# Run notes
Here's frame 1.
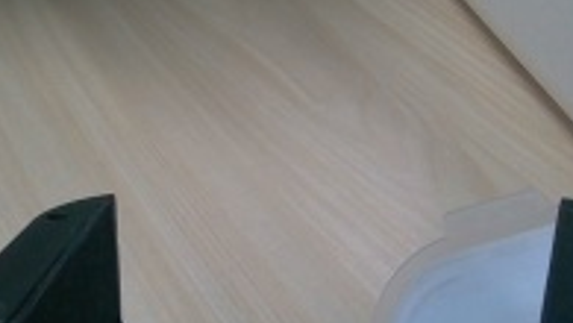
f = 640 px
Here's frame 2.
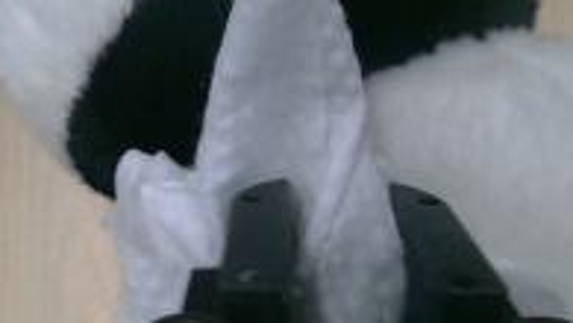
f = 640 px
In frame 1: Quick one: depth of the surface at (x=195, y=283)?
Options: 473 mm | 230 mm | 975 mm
230 mm
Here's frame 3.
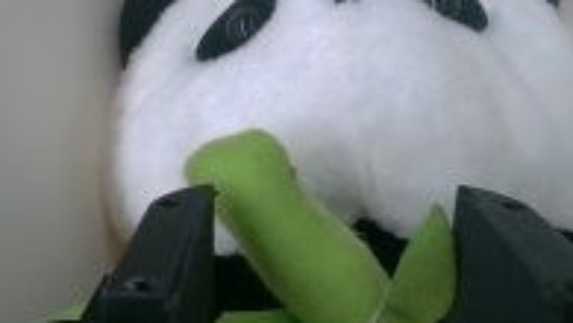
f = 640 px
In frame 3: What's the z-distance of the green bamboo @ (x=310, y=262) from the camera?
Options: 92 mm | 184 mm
92 mm
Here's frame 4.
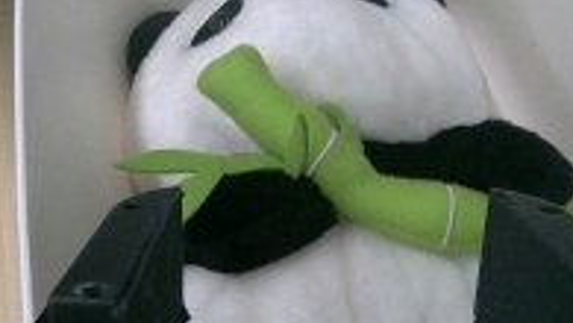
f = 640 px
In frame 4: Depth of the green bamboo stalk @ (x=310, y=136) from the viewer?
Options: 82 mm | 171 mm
171 mm
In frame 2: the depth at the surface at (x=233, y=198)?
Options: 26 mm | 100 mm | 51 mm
100 mm
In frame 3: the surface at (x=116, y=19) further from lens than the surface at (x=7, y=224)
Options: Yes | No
Yes
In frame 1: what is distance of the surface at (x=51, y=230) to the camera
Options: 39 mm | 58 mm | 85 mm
85 mm
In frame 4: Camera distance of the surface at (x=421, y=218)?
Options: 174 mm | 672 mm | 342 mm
174 mm
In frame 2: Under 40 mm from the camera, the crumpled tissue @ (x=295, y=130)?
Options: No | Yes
No
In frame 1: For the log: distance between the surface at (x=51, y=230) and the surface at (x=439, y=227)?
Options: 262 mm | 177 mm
177 mm
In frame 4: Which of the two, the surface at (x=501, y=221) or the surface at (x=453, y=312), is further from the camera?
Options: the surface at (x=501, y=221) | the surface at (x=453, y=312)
the surface at (x=453, y=312)
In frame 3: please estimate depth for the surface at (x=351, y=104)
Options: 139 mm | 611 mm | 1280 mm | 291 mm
139 mm
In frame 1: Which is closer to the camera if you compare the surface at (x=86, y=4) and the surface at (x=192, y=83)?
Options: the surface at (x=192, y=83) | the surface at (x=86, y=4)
the surface at (x=192, y=83)
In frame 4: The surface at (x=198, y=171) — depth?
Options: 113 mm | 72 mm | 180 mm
180 mm
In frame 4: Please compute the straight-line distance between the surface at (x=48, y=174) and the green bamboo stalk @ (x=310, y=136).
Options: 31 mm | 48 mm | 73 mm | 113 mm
73 mm
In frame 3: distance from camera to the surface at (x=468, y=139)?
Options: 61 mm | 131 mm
131 mm
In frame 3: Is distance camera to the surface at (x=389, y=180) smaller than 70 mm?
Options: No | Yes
No
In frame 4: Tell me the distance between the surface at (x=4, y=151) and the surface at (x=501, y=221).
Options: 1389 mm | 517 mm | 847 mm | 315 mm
315 mm
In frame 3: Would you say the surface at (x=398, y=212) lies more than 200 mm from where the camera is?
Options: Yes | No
No
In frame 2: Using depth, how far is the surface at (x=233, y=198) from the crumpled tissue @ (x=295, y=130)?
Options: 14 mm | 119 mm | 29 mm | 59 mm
14 mm
